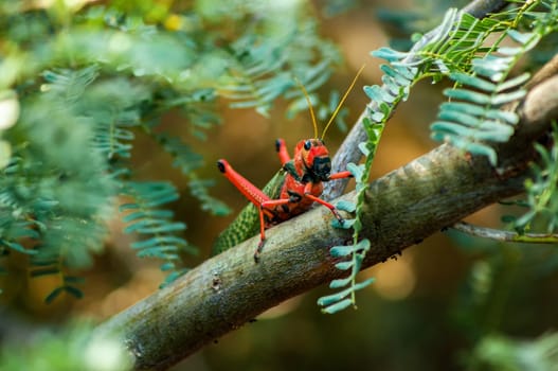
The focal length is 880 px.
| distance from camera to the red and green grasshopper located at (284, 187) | 267 millimeters. |
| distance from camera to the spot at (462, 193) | 212 millimeters. |
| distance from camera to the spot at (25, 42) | 297 millimeters. |
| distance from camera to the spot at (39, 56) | 267 millimeters. |
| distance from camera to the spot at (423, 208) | 217 millimeters. |
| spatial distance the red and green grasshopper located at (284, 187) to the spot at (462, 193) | 70 millimeters. |
